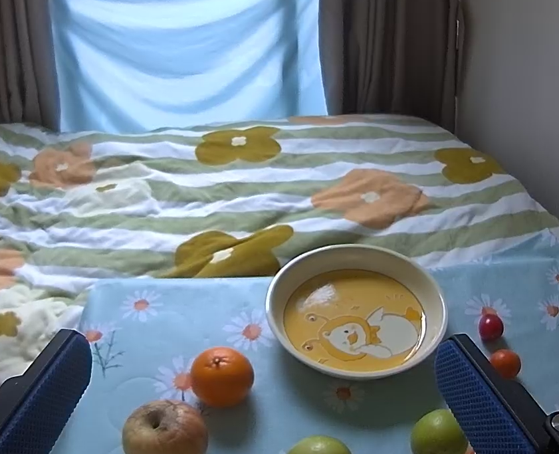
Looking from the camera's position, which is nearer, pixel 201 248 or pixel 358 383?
pixel 358 383

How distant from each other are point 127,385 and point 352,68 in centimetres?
147.4

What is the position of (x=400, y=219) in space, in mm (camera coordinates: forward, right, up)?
(929, 282, 17)

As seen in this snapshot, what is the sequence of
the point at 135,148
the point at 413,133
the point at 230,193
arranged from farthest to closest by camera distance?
the point at 413,133
the point at 135,148
the point at 230,193

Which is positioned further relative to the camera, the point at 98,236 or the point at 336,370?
the point at 98,236

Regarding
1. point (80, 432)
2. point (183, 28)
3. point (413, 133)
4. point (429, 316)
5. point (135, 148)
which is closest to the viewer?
point (80, 432)

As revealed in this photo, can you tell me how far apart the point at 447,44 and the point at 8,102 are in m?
1.756

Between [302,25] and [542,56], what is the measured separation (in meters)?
0.936

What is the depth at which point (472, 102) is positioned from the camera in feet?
4.622

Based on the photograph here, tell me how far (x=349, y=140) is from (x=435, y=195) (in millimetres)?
364

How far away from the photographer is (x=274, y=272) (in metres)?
0.790

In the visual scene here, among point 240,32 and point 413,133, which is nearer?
point 413,133

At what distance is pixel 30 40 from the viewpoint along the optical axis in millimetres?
1244

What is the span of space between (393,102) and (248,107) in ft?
1.973

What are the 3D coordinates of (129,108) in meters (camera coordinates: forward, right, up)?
(1.581, -0.625, 0.493)

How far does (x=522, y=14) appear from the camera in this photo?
1.011 metres

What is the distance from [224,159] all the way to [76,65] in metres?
0.856

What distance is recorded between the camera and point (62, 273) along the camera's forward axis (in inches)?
32.27

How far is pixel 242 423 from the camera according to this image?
35.2 centimetres

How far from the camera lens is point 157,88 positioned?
156.0 cm

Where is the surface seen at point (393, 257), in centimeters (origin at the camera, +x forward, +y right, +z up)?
(49.7, 14.1, -3.8)

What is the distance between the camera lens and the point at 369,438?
334 mm

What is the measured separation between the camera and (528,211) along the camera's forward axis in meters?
0.870
